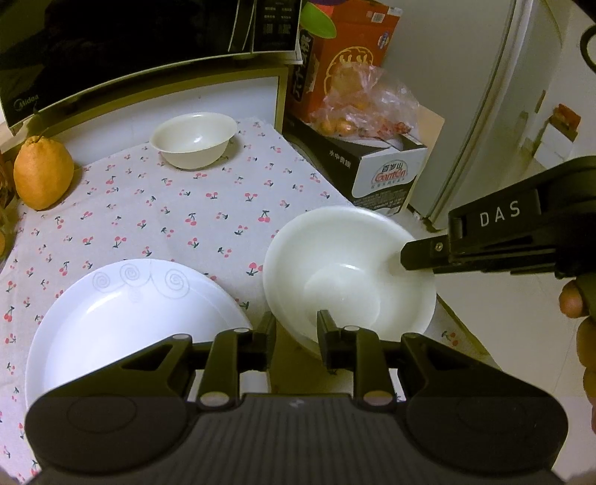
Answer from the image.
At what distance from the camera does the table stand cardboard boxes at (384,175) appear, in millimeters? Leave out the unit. 604
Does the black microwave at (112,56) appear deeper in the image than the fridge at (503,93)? Nope
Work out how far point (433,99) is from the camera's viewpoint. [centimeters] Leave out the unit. 55.3
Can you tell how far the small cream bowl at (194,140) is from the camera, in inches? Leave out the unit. 13.6
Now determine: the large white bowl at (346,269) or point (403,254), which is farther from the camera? large white bowl at (346,269)
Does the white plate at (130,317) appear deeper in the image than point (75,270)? Nope
